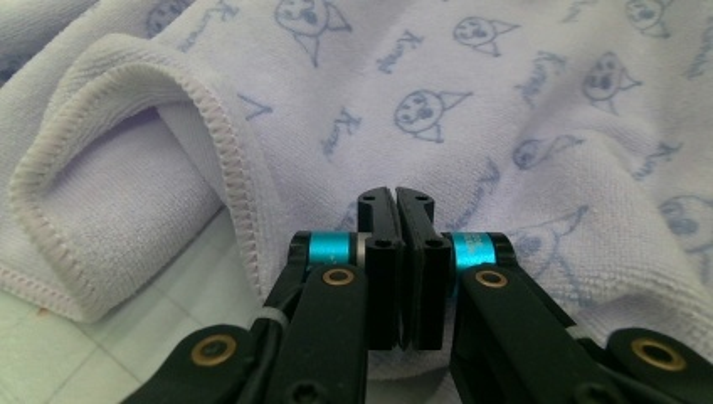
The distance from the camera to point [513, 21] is 0.164 meters.
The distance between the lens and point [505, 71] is 0.147 meters.
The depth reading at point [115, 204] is 0.114 meters.
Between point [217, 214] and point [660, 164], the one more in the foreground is point [217, 214].
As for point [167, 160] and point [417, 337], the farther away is point [167, 160].
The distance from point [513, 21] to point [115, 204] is 0.176 meters.
